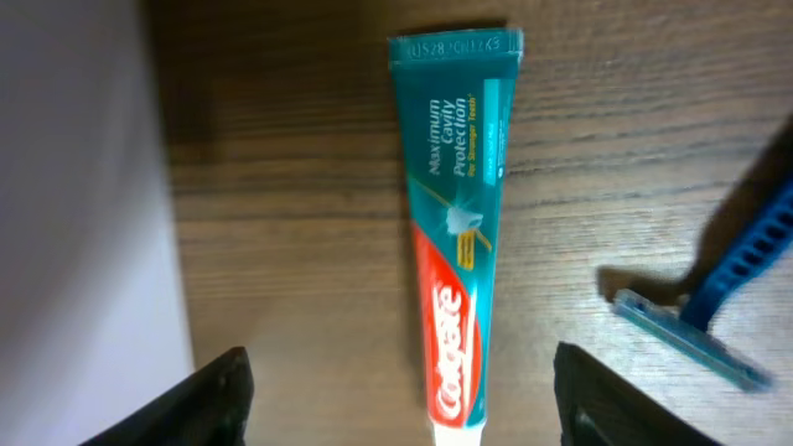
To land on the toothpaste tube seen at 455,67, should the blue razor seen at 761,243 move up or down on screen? up
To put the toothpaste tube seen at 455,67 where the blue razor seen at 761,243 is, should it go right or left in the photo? right
